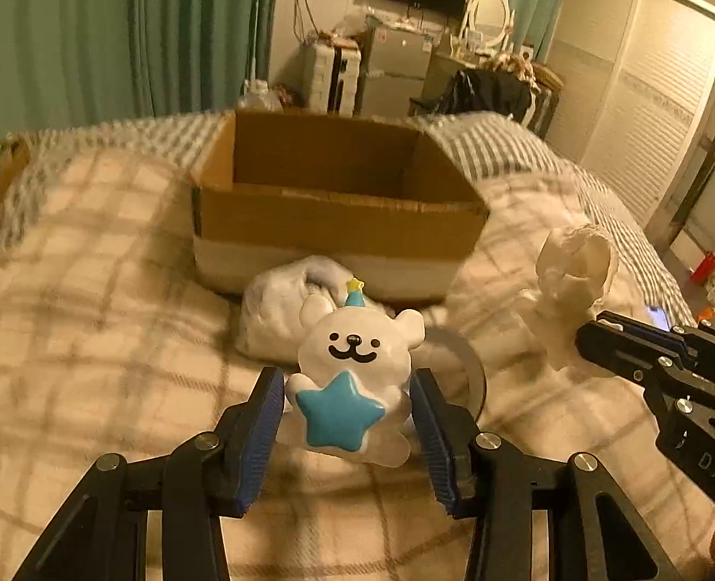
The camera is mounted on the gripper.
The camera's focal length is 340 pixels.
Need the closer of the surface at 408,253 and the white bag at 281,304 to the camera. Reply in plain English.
Of the surface at 408,253 and the white bag at 281,304, the one in front from the camera's view is the white bag at 281,304.
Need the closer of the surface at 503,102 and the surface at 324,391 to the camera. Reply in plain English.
Of the surface at 503,102 and the surface at 324,391, the one in front from the camera's view is the surface at 324,391.
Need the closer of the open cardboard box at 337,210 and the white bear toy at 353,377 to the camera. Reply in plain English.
Of the open cardboard box at 337,210 and the white bear toy at 353,377, the one in front from the camera's view is the white bear toy.
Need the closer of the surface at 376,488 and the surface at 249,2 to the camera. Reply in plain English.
Of the surface at 376,488 and the surface at 249,2, the one in front from the camera's view is the surface at 376,488.
